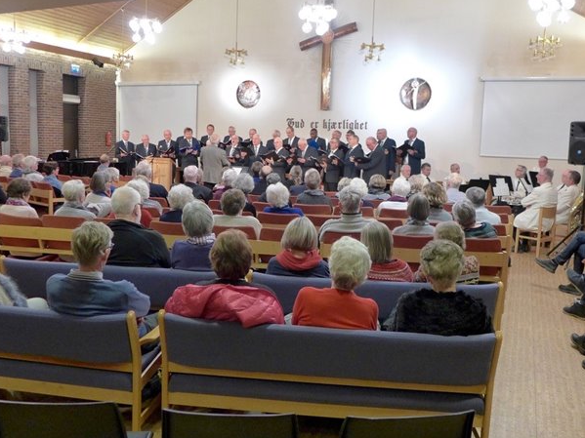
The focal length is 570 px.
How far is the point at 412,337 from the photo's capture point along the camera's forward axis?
2.18m

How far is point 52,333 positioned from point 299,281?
1266 mm

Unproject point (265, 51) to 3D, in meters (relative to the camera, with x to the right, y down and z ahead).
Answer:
(-0.62, -3.81, 12.81)

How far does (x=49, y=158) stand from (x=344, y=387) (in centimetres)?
1128

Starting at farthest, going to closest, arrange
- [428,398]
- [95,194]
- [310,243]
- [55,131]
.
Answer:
[55,131] → [95,194] → [310,243] → [428,398]

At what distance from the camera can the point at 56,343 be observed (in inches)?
93.6

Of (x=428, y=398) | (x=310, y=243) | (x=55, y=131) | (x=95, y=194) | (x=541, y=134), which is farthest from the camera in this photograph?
(x=55, y=131)

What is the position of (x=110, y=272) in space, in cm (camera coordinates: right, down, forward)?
(-103, 30, 321)

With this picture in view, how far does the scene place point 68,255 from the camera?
455cm

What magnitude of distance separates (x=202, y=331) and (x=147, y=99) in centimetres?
1263

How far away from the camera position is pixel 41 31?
478 inches

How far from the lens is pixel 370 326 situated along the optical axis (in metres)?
2.38

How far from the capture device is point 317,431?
2.74 m

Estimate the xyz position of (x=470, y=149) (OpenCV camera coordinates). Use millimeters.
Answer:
(3602, -1405, 11457)

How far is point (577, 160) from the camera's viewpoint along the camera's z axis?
26.6 feet

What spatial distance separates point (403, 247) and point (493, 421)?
5.06 ft

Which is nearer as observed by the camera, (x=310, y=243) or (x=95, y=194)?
(x=310, y=243)

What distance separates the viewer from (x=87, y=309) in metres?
2.41

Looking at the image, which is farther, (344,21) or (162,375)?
(344,21)

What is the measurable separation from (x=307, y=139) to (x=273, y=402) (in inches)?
373

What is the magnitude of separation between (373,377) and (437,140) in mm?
9998

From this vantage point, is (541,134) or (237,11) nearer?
(541,134)

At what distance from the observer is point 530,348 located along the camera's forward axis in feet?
13.0
